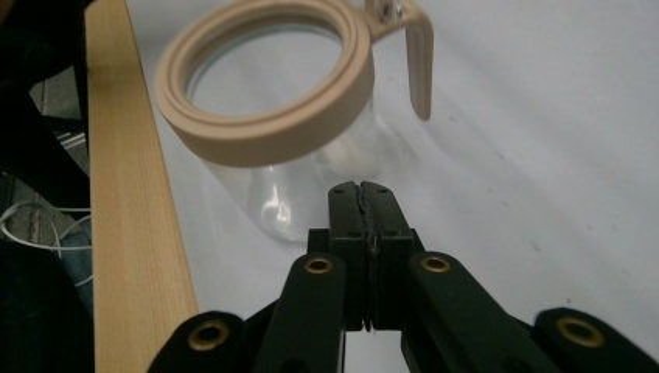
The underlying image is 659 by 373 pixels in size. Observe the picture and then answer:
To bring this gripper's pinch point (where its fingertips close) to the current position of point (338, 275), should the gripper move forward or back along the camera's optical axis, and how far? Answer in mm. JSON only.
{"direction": "back", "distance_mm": 45}

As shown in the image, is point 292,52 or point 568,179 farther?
point 292,52

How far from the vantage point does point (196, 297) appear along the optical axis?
6.94 inches

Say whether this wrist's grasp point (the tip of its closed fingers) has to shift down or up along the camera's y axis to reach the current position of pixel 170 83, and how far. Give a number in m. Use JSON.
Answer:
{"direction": "up", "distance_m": 0.045}

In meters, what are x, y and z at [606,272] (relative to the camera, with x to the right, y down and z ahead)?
(0.123, 0.038, 0.148)

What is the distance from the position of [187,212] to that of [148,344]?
74 millimetres

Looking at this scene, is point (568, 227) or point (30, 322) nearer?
point (568, 227)

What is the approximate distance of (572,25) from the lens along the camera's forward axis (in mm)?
227

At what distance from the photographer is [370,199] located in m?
0.094

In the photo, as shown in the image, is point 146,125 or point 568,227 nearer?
point 568,227

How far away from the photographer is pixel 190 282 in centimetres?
18.2

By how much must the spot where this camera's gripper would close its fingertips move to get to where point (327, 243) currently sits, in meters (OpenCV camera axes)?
(-0.009, 0.006, -0.025)

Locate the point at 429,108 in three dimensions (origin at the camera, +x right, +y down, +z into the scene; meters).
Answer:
(0.052, -0.041, 0.173)

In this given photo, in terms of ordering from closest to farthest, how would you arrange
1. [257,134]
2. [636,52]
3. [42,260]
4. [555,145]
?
[257,134] < [555,145] < [636,52] < [42,260]

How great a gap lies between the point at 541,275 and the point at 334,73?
0.426 ft

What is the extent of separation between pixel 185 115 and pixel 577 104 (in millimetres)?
211

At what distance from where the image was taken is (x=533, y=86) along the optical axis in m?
0.207

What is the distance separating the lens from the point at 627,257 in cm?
14.9

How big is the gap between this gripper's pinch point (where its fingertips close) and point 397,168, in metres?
0.089

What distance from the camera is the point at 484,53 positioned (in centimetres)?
22.8

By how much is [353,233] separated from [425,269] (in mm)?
19

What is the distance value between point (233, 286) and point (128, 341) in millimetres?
68

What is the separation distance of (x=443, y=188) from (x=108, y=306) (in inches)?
8.04

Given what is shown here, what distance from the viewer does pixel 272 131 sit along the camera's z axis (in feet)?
0.324

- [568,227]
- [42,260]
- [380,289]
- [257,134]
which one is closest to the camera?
[380,289]

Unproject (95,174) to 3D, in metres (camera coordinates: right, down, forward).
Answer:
(-0.175, -0.010, 0.252)

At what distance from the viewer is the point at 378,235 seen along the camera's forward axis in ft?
0.251
